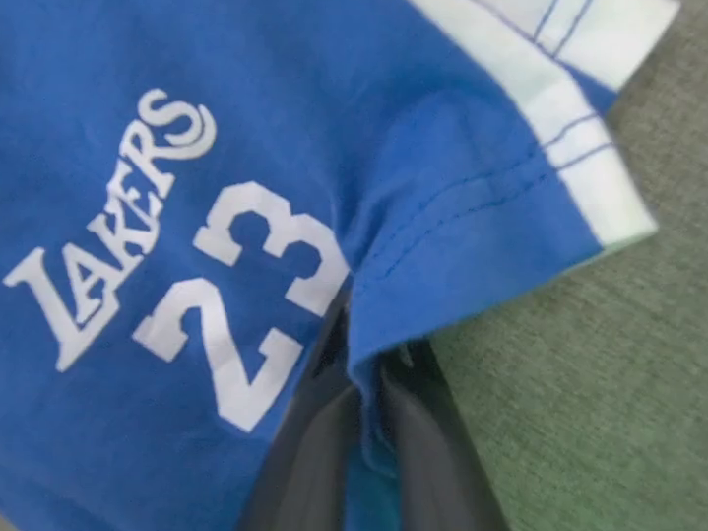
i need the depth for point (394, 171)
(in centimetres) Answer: 9 centimetres
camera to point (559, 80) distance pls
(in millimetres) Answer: 92 millimetres
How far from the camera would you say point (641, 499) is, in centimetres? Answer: 9 centimetres
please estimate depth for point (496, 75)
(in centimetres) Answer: 9 centimetres
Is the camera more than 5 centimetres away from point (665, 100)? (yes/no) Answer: yes
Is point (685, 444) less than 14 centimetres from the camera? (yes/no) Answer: yes
